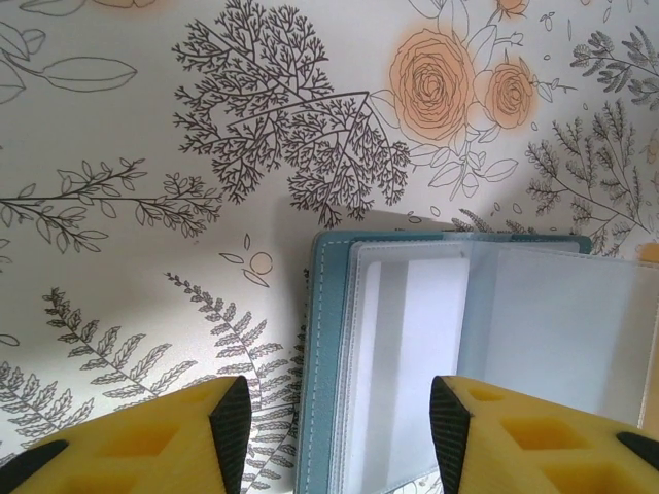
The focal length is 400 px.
more remote of the spot at [247, 76] and the spot at [457, 312]: The spot at [457, 312]
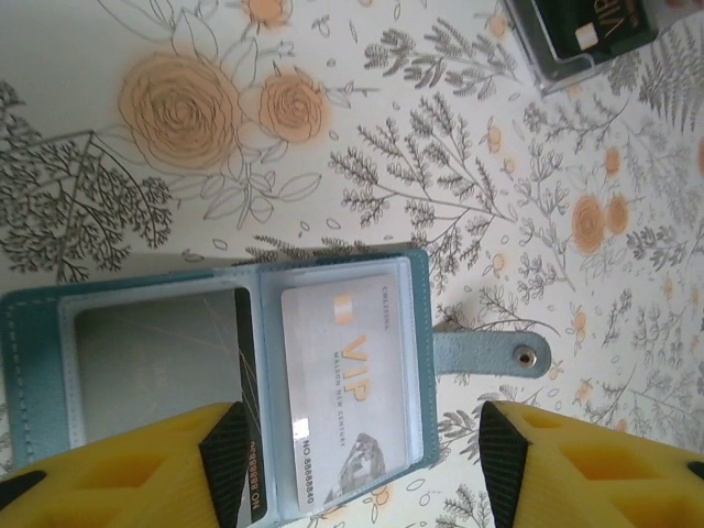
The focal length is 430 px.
more remote of the spot at [119, 210] and the spot at [598, 165]: The spot at [598, 165]
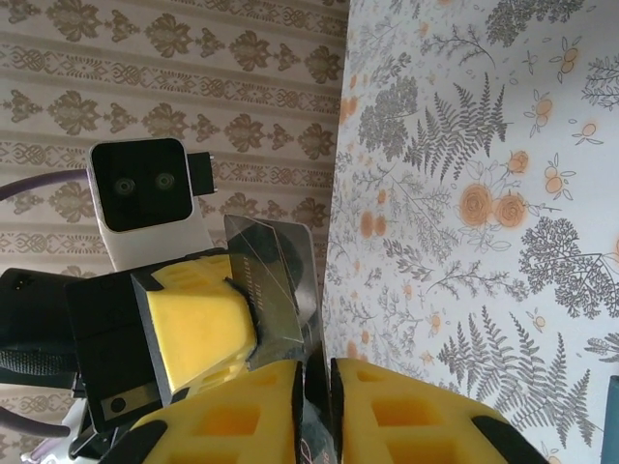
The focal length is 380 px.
more remote of the spot at [210, 208] and the spot at [498, 230]: The spot at [210, 208]
